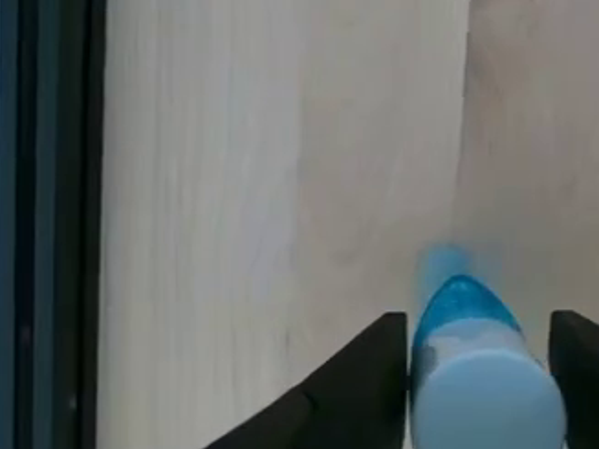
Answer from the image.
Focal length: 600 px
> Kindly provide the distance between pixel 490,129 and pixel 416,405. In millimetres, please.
102 mm.
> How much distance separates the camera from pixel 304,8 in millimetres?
178 mm.
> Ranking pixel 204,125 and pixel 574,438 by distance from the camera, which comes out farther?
Pixel 204,125.
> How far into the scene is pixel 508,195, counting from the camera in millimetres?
163 mm.
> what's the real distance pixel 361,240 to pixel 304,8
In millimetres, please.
71 mm.
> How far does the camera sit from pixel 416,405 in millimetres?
84 mm.
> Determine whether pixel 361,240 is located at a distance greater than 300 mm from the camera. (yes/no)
No.
